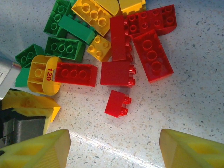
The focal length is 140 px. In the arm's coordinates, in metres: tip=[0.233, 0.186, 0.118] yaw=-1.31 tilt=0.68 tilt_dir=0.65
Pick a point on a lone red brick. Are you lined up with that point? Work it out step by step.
Lone red brick: at (117, 103)
Where the gripper would land if lowered straight down: (136, 121)
Gap right in the image ~ -0.019 m
Gap up in the image ~ 0.025 m
Image right, in the arm's axes = (cos(yaw), sin(yaw)) = (cos(-1.31), sin(-1.31)) = (0.258, -0.966)
Image up, in the arm's axes = (-sin(yaw), cos(yaw)) = (0.966, 0.258)
Move = gap right * image right + gap up * image up = -0.019 * (0.258, -0.966) + 0.025 * (0.966, 0.258) = (0.019, 0.025) m
Target = tip + move = (0.233, 0.186) + (0.019, 0.025) = (0.252, 0.211) m
Length of the move = sqrt(0.019**2 + 0.025**2) = 0.031 m
Lined up (within 0.02 m)? 0.031 >= 0.02, so no
